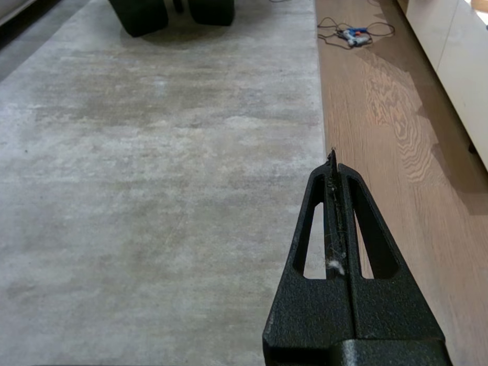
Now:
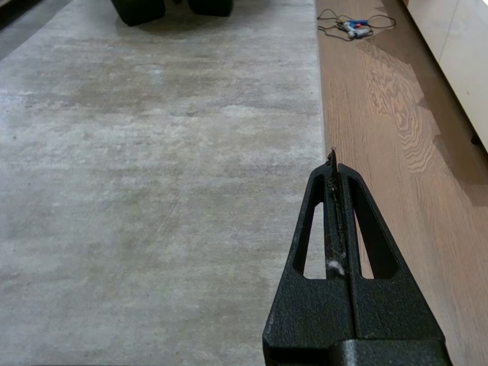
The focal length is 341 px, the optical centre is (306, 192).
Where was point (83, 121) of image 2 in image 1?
[91, 133]
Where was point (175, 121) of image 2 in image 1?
[180, 132]
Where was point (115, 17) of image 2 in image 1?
[120, 28]
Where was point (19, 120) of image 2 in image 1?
[29, 134]
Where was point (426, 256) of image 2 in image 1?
[424, 265]
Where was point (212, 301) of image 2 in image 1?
[219, 310]
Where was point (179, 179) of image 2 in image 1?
[185, 191]
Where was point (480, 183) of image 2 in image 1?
[477, 191]
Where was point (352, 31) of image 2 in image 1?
[352, 39]
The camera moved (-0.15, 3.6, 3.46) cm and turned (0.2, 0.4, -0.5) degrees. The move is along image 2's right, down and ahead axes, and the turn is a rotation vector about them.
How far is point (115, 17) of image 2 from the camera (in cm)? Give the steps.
Match in image 1: (120, 28)
Lens distortion: small
Without the rotation = (120, 28) rotated by (-0.2, -0.4, 0.5) degrees = (119, 27)
Disparity in y = 27 - 17 = 10 px
Pixels from centre = 27 - 192 = -165 px
Depth = (focal length × move down - pixels from centre × move ahead) / disparity = (341 × 3.6 - (-165) × 3.46) / 10 = (1227.6 - (-570.9)) / 10 = 1798.5 / 10 = 179.8 cm
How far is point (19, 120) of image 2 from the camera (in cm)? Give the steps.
Match in image 1: (29, 134)
Lens distortion: small
Without the rotation = (29, 134) rotated by (-0.2, -0.4, 0.5) degrees = (26, 132)
Disparity in y = 132 - 120 = 12 px
Pixels from centre = 132 - 192 = -60 px
Depth = (focal length × move down - pixels from centre × move ahead) / disparity = (341 × 3.6 - (-60) × 3.46) / 12 = (1227.6 - (-207.6)) / 12 = 1435.2 / 12 = 119.6 cm
